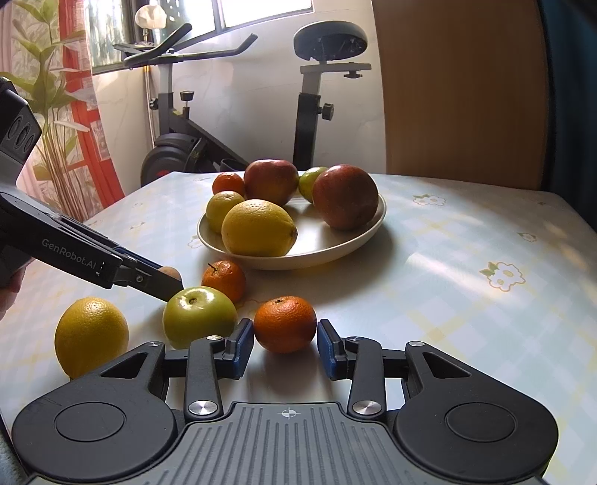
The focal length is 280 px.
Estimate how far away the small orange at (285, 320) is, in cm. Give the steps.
True size ≈ 2.9 cm
Endpoints: (285, 296), (285, 353)
Size in the image = 353 − 296 = 57 px
Depth = focal length × true size ÷ size in the image = 280 × 2.9 ÷ 57 = 14.2 cm
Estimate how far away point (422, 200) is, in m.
0.32
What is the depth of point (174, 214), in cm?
39.9
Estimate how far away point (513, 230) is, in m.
0.24
